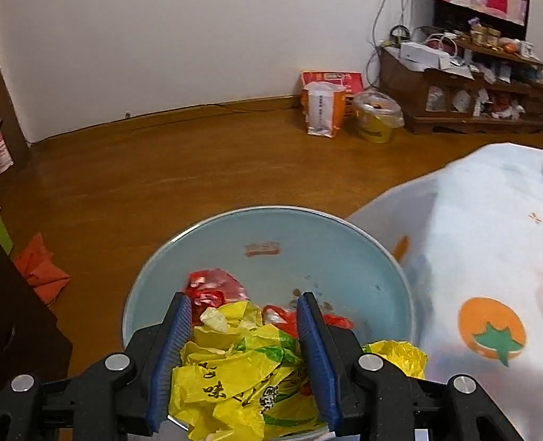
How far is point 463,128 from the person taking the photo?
5.565ft

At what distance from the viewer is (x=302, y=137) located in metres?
1.690

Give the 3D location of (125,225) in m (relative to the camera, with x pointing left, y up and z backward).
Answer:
(0.588, -0.021, -1.228)

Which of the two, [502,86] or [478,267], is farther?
[502,86]

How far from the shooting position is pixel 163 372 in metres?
0.075

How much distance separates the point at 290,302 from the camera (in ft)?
1.292

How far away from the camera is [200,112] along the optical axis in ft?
6.253

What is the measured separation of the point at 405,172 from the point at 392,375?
4.976ft

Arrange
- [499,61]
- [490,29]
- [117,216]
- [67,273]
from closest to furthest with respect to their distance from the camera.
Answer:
[67,273] → [117,216] → [490,29] → [499,61]

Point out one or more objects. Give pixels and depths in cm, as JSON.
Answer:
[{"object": "crumpled yellow plastic wrapper", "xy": [237, 396], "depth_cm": 7.8}]

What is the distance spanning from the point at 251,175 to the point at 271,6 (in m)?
1.000

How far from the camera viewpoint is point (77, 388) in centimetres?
5.9

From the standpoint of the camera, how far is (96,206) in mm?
1327

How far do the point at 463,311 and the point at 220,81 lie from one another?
189.9cm

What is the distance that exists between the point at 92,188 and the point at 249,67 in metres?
1.122

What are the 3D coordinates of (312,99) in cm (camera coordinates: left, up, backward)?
(-21.5, 61.1, -156.1)

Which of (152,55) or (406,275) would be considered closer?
(406,275)

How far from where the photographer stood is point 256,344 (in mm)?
96
